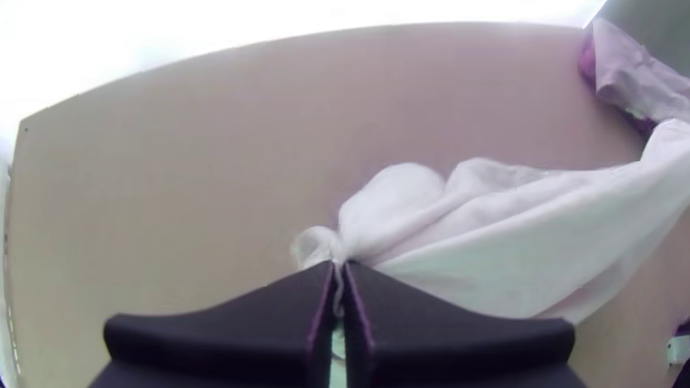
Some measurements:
Q1. how far away is the surface at 356,168 from the camera in this shot
A rough figure will do. Write numbers in words.
A1. Thirty-six centimetres.

Q2. Say the depth of the surface at 166,127. A rough figure will do. Write numbers in words.
A2. Thirty-five centimetres.

Q3. When you look at this picture and think about how far things are from the camera, which would you say is nearer, the surface at 493,139 or the surface at 177,306?
A3. The surface at 177,306.

Q4. Estimate how far the surface at 166,127 lies from the surface at 314,136 in the physical scene. A rough figure will do. Write numbers in words.
A4. Eighteen centimetres.

